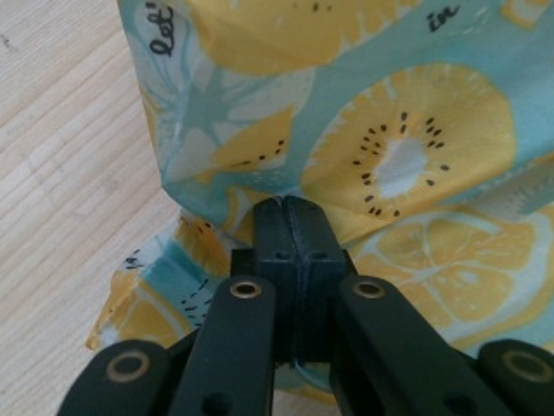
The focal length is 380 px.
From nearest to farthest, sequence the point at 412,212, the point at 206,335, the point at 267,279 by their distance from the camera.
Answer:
the point at 206,335
the point at 267,279
the point at 412,212

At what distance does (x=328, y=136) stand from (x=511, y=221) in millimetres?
67

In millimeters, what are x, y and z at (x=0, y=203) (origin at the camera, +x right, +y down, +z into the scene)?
(-107, -2, 136)

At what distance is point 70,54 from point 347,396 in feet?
0.559

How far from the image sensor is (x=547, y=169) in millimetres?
125

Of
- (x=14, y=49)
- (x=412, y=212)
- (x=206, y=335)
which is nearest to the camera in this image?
(x=206, y=335)

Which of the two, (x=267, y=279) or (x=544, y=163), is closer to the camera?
(x=267, y=279)

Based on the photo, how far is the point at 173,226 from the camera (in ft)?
0.354

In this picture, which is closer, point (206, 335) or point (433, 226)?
point (206, 335)

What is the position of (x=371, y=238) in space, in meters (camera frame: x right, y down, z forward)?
(0.026, 0.009, 0.109)

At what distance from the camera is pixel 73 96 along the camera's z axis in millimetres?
150

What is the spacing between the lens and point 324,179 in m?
0.104

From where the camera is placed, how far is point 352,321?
67 millimetres

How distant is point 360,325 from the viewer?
64 millimetres

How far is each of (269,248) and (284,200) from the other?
0.027m

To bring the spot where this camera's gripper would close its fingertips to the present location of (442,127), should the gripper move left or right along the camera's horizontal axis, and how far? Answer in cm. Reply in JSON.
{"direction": "right", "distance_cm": 5.2}

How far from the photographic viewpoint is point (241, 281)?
7.4cm

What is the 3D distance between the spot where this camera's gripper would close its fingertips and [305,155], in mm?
25

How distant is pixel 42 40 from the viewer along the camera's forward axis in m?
0.163

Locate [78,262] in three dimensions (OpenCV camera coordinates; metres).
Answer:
(-0.069, 0.019, 0.125)

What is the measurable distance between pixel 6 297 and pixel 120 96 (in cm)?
8.6

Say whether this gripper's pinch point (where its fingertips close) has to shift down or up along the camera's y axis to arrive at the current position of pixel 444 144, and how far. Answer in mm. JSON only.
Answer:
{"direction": "up", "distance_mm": 28}

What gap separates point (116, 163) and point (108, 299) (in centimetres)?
5.1

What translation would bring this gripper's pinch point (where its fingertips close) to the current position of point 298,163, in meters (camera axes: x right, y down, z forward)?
(0.006, -0.021, 0.001)

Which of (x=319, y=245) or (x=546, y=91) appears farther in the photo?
(x=546, y=91)

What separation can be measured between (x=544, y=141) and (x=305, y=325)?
9.4cm

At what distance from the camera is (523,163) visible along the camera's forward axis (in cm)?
12.1
